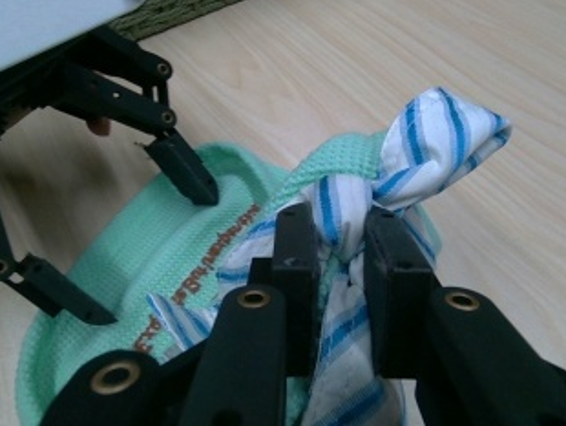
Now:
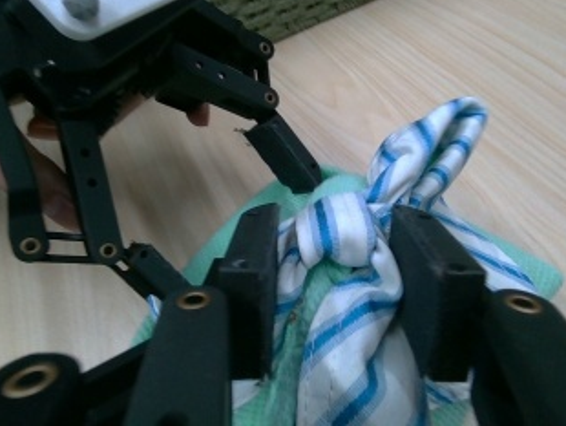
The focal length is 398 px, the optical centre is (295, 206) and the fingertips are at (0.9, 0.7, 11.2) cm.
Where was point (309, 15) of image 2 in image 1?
out of view
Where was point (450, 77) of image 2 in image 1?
[348, 61]
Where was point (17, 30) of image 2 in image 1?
out of view
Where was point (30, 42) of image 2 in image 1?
out of view
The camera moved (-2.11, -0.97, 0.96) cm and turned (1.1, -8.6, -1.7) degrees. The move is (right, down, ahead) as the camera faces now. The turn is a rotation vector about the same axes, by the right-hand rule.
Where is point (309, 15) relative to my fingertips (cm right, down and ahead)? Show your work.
In image 1: out of view, so can't triangulate
Depth by eye ~ 30.8 cm
Right of the camera = (x - centre x) * depth / focal length = (309 - 295) * 30.8 / 398 = 1.1 cm
Down from the camera = (y - centre y) * depth / focal length = (15 - 206) * 30.8 / 398 = -14.8 cm
Offset = (right, down, depth) - fingertips = (1.1, -14.8, 30.8) - (0.9, 0.7, 11.2) = (0.2, -15.5, 19.6) cm
Between the fingers? no
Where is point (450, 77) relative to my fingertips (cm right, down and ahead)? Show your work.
In image 1: (348, 61)
Lens distortion: small
Corrected for the turn = (348, 61) rotated by (-1.1, 8.6, 1.7) degrees = (414, 68)
Disparity in x = 414 - 450 = -36 px
Pixels from centre = 414 - 295 = 119 px
Depth = (focal length * move right - pixels from centre * move ahead) / disparity = (398 * (-2.11) - 119 * 0.96) / (-36) = (-839.78 - 114.24) / (-36) = -954.02 / (-36) = 26.5 cm
Right of the camera = (x - centre x) * depth / focal length = (450 - 295) * 26.5 / 398 = 10.3 cm
Down from the camera = (y - centre y) * depth / focal length = (77 - 206) * 26.5 / 398 = -8.6 cm
Offset = (right, down, depth) - fingertips = (10.3, -8.6, 26.5) - (0.9, 0.7, 11.2) = (9.4, -9.3, 15.3) cm
Between the fingers? no
